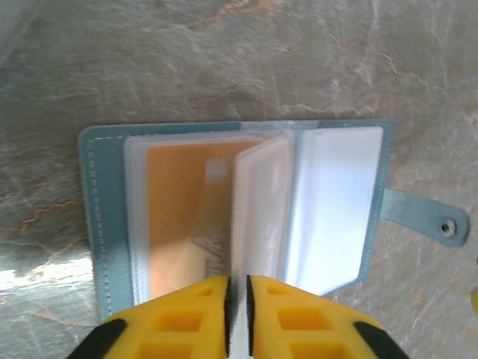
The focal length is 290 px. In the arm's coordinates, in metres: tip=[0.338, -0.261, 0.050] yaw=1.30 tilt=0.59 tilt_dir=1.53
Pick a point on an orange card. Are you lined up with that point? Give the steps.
Orange card: at (188, 176)
Where the gripper would land: (202, 251)
Gap right in the picture ≈ -0.003 m
Gap up in the picture ≈ 0.031 m
Picture right, in the arm's axes = (cos(yaw), sin(yaw)) = (cos(1.30), sin(1.30)) = (0.267, 0.964)
Picture up, in the arm's axes = (-sin(yaw), cos(yaw)) = (-0.964, 0.267)
Move = gap right × picture right + gap up × picture up = -0.003 × (0.267, 0.964) + 0.031 × (-0.964, 0.267) = (-0.031, 0.005) m
Goal = tip + move = (0.338, -0.261) + (-0.031, 0.005) = (0.307, -0.256) m
Distance to move = √((-0.031)² + 0.005²) = 0.031 m
Lined up (within 0.02 m)? 0.031 ≥ 0.02, so no
